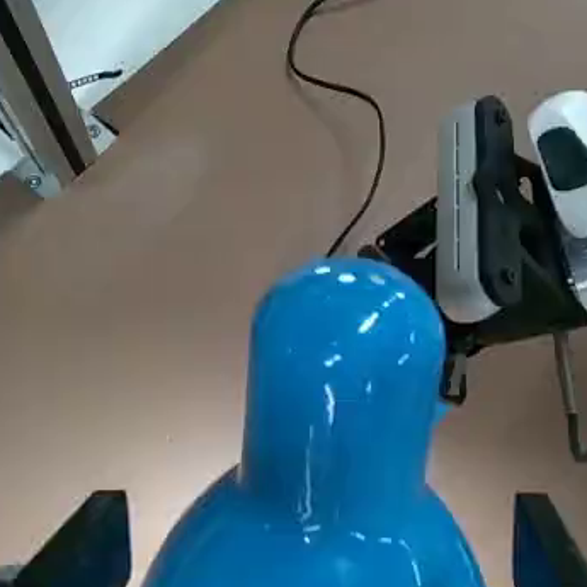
Input: What forward advance puts the fingertips level with the glossy blue cone-shaped lampshade seen at (324, 553)?
A. 21 millimetres
B. 10 millimetres
Output: B
Input: How far laterally do the gripper fingers have to travel to be aligned with the glossy blue cone-shaped lampshade seen at (324, 553) (mm)?
Output: 1 millimetre left
